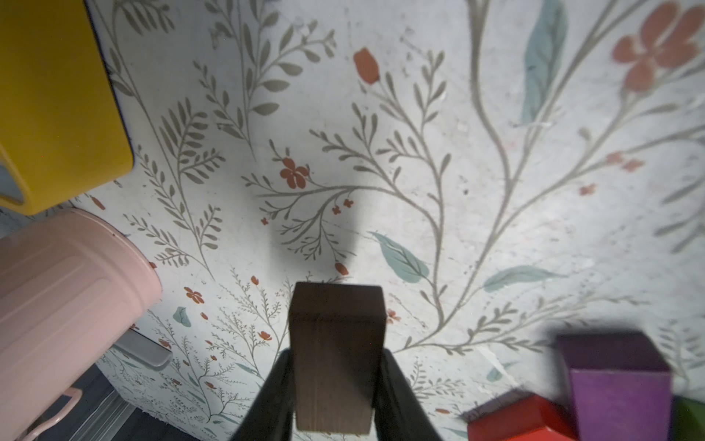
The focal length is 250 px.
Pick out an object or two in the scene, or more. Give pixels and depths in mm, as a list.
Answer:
- dark brown bar (335,325): 74 mm

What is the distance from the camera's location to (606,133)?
0.223 feet

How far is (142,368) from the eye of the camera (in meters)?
0.341

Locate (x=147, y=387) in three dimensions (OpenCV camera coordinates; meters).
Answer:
(-0.309, 0.255, 0.392)

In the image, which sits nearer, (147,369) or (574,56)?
(574,56)

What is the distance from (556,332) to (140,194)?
22.1cm

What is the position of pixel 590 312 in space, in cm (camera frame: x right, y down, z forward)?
(9.9, 3.6, 9.8)

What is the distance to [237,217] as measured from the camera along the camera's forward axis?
12.9 centimetres

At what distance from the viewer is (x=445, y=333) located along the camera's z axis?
12.8cm

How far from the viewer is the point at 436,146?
82 millimetres

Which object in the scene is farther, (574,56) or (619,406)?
(619,406)

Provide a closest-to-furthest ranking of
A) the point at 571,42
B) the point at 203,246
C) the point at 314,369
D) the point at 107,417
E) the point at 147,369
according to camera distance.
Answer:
the point at 571,42 → the point at 314,369 → the point at 203,246 → the point at 147,369 → the point at 107,417

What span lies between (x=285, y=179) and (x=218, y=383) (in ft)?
0.924

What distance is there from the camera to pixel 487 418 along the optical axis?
152 mm

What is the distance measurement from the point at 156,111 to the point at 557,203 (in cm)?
16.0

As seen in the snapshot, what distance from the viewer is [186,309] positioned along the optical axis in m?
0.204

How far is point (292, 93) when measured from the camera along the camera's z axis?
8.7cm

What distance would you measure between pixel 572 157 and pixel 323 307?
0.279ft
